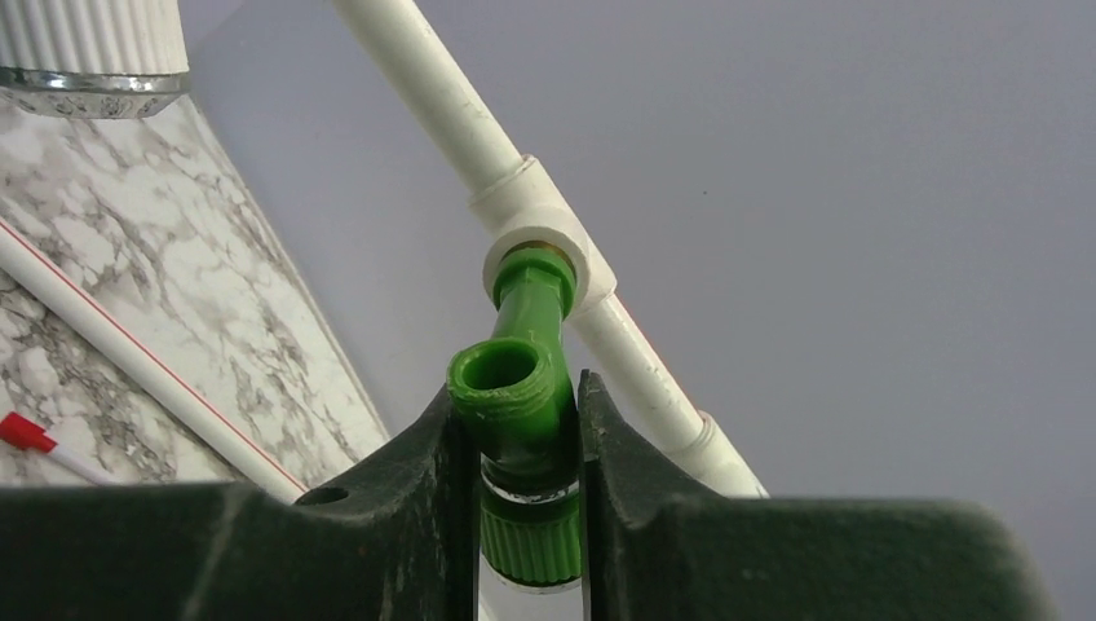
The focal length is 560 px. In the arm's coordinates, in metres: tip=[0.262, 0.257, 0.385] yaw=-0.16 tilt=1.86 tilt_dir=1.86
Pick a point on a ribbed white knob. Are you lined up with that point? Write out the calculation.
Ribbed white knob: at (89, 39)
Where the gripper would land if lowered straight down: below the picture
Error right in the picture ≈ -0.112 m
Error up in the picture ≈ -0.021 m (measured parallel to the ground, though from here the point appears above the landing spot)
Picture right, in the arm's axes = (cos(yaw), sin(yaw)) = (cos(-0.16), sin(-0.16)) = (0.987, -0.159)
Picture up, in the arm's axes = (-sin(yaw), cos(yaw)) = (0.159, 0.987)
Move = error right × picture right + error up × picture up = -0.112 × (0.987, -0.159) + (-0.021) × (0.159, 0.987) = (-0.114, -0.003) m
Goal = tip + move = (0.262, 0.257) + (-0.114, -0.003) = (0.148, 0.254) m
Length of the move = √((-0.114)² + (-0.003)²) = 0.114 m
Lined up (within 0.02 m)? 0.114 ≥ 0.02, so no
